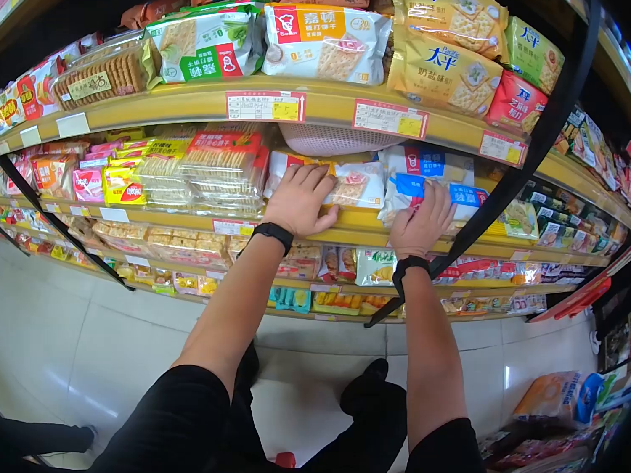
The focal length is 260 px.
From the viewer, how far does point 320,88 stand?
0.268m

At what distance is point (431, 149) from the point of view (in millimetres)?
507

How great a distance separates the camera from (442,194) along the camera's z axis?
0.430m

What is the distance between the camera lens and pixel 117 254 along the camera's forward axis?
700 mm

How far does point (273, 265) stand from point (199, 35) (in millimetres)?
330

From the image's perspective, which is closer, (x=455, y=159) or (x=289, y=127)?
(x=289, y=127)

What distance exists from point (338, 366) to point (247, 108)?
1054mm

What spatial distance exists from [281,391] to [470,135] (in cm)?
104.3

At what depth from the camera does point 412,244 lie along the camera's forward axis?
451 mm

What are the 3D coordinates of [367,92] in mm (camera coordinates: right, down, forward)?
(68, -170, 272)

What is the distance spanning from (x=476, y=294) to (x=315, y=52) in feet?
2.845

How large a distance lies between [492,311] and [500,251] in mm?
690

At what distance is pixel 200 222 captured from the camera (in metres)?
0.478

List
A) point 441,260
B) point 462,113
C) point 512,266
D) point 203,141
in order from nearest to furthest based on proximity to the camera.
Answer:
1. point 462,113
2. point 203,141
3. point 441,260
4. point 512,266

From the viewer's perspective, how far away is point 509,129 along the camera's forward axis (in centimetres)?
26.4

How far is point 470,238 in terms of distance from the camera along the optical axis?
46.8cm

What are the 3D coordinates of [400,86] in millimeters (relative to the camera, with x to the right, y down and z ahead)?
(110, -179, 265)

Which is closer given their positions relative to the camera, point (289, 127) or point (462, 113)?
point (462, 113)

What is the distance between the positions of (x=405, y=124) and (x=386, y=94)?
44mm

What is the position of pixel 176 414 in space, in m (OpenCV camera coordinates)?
(-0.122, 0.172, 0.174)

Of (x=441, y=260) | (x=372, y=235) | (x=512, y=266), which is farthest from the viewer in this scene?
(x=512, y=266)

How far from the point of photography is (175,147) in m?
0.427

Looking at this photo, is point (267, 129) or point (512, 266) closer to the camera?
point (267, 129)
